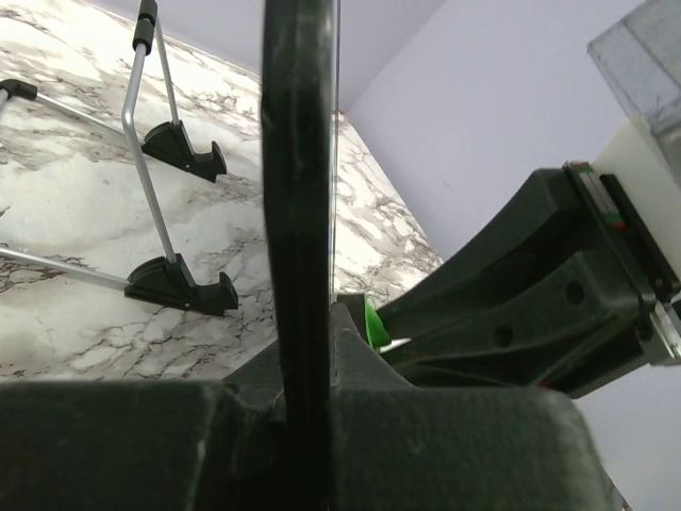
sensor-to-surface at (37, 369) distance = 20.6 centimetres
the surface at (508, 171) distance from lens = 67.0 centimetres
depth reading for the surface at (368, 322) = 18.2 centimetres
